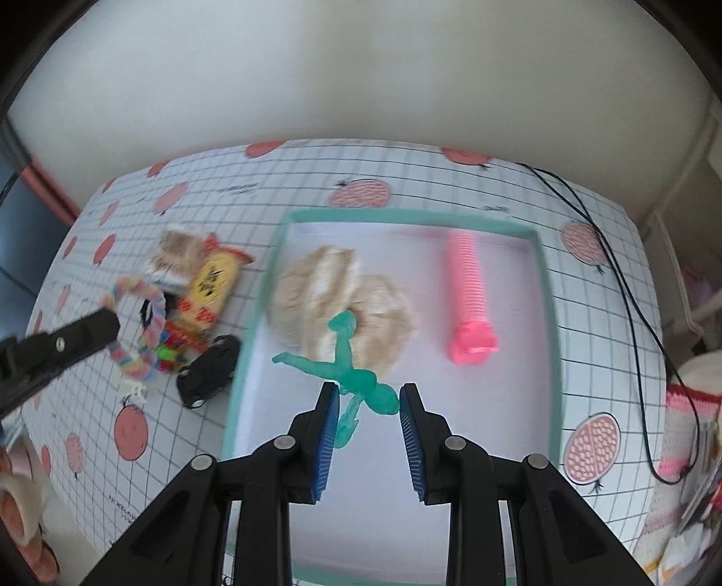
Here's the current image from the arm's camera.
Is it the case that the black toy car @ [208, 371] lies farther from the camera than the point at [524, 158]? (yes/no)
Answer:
no
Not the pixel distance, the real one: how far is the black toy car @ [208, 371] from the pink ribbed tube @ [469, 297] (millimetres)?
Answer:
206
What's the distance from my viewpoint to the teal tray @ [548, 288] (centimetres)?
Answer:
18.4
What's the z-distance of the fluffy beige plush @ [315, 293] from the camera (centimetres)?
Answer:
17.7
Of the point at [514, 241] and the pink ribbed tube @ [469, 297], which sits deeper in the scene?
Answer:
point at [514, 241]
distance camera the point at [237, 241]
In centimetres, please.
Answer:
27.1
